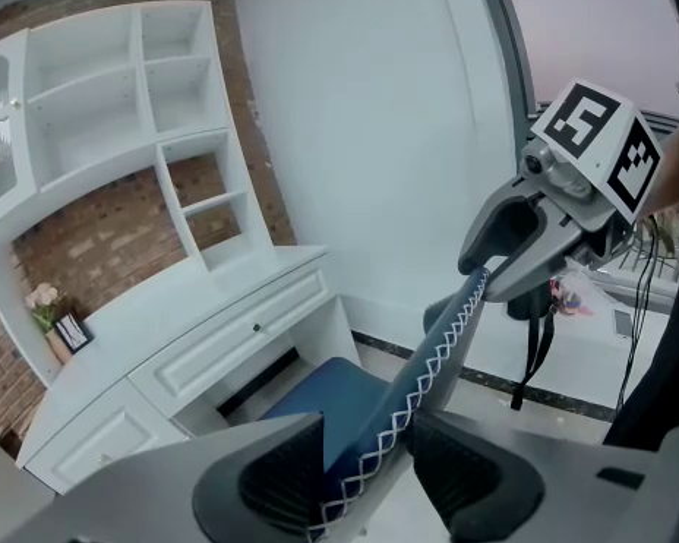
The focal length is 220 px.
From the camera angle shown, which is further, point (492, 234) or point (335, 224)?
point (335, 224)

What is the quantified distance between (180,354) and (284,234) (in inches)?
39.91

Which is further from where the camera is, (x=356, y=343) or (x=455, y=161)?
(x=356, y=343)

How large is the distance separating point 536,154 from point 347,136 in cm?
86.1

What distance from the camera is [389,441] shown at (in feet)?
0.237

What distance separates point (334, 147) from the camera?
919mm

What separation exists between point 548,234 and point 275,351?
1394 mm

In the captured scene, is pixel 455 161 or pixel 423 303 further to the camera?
pixel 423 303

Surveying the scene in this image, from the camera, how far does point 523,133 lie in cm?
57.6

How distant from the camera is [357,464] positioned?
64 mm

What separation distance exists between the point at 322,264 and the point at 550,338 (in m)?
0.822

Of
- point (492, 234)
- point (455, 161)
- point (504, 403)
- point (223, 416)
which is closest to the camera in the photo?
point (492, 234)

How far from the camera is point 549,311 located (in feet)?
1.882

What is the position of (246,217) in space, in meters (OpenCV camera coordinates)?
(-0.410, -0.244, 0.963)

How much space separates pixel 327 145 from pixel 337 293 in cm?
66.3

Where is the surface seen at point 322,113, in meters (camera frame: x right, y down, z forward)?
(-0.085, -0.683, 0.878)

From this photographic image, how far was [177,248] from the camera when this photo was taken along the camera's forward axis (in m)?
0.949

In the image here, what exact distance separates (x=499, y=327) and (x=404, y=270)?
457mm

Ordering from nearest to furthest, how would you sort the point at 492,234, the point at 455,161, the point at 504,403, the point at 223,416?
the point at 492,234 < the point at 455,161 < the point at 504,403 < the point at 223,416

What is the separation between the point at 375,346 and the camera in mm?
1260

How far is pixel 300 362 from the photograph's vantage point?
135.6cm

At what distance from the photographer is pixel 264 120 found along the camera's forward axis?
114.3 centimetres

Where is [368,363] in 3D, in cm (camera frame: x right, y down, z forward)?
(15.8, 52.9, 118.7)
